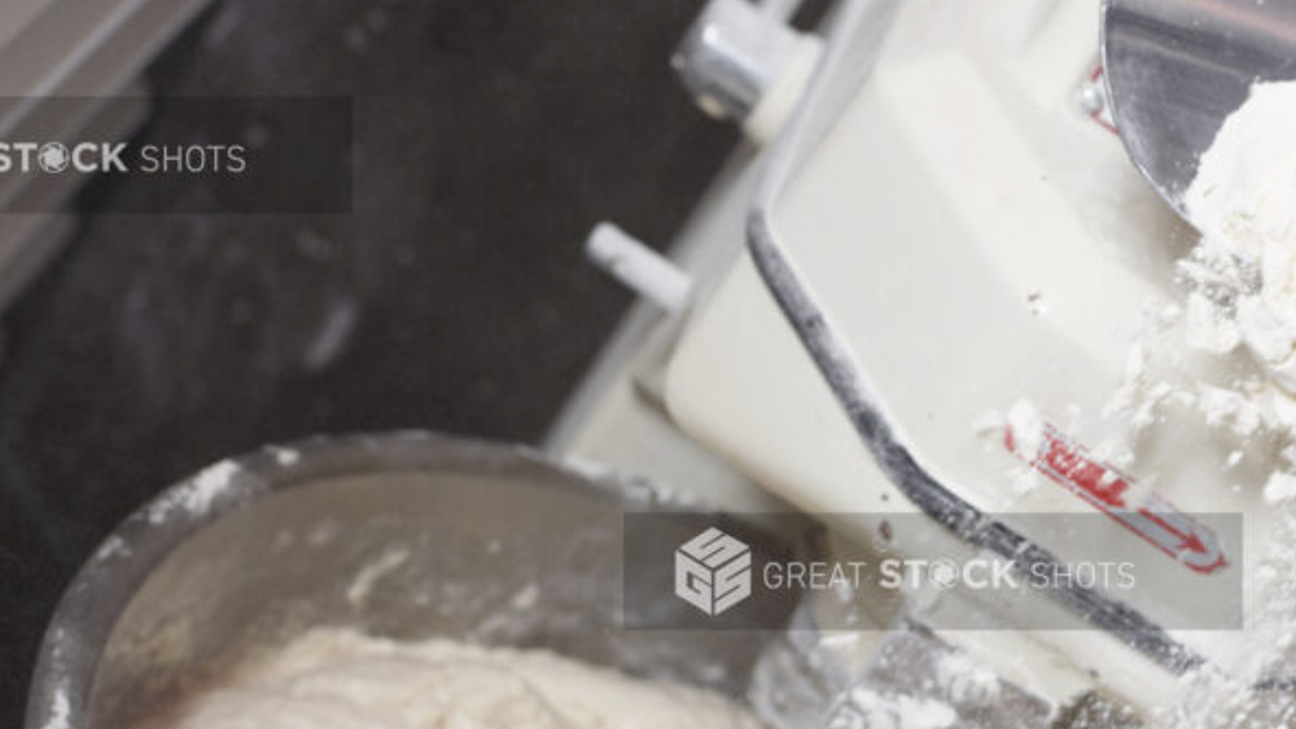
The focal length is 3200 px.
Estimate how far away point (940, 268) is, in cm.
80.6
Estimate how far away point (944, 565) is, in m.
0.84
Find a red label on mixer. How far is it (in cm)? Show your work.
Position in the image: (1121, 500)
Edge pixels: (1005, 427), (1224, 565)
Apparent span = sqrt((1224 - 1005)^2 + (565 - 427)^2) = 259 px
Physical span: about 6.5 cm
Distance from the camera = focal length * physical span / apparent span = 3200 * 6.5 / 259 = 80.3 cm
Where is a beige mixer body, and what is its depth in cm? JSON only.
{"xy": [1032, 351], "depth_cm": 79.8}
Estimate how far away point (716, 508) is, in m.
0.99
